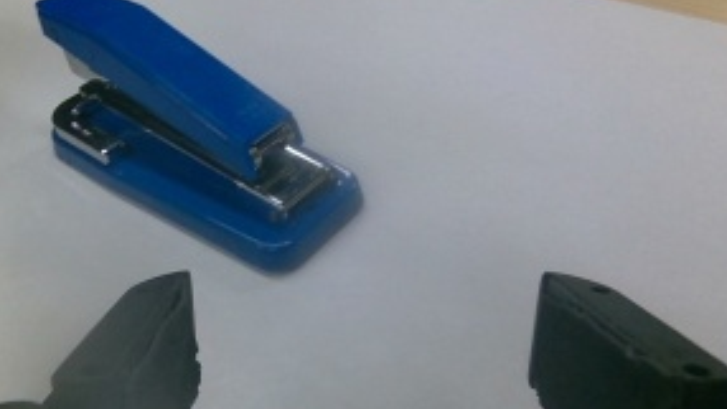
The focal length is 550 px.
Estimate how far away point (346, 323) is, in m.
0.165
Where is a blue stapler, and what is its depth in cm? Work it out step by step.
Position in the image: (171, 128)
Opposite edges: (132, 199), (226, 66)
Size in the image = √((226 − 132)² + (199 − 66)²) = 163 px
Real size ≈ 5.9 cm
Depth = focal length × real size / size in the image = 550 × 5.9 / 163 = 19.9 cm
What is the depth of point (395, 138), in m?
0.224
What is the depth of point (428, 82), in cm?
25.0
